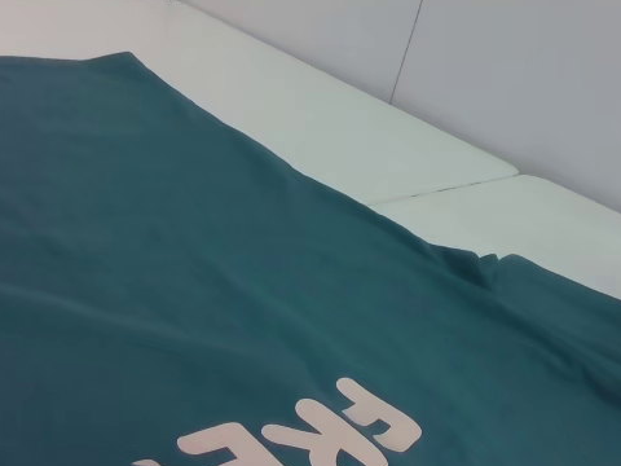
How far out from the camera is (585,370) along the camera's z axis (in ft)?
1.443

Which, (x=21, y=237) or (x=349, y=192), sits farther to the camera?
(x=349, y=192)

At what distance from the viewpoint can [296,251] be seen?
0.492 meters

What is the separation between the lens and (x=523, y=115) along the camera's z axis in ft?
2.755

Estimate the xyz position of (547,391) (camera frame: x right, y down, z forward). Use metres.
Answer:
(0.127, 0.085, 0.418)

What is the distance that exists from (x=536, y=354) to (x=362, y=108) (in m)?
0.481

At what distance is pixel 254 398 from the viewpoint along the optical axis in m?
0.346

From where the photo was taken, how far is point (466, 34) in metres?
0.867

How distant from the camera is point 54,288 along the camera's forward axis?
386mm

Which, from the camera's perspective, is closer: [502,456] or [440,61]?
[502,456]

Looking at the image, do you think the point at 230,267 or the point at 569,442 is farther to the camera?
the point at 230,267

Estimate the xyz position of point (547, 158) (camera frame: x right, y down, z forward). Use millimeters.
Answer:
(251, -79, 830)

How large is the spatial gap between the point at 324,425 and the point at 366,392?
3.8 centimetres

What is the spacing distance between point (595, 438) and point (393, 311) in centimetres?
12.7

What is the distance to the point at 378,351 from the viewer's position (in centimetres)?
41.0

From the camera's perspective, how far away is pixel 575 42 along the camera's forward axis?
79.5 cm

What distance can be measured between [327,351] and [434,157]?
0.421 meters

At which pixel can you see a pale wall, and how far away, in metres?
(554, 42), 0.808 metres
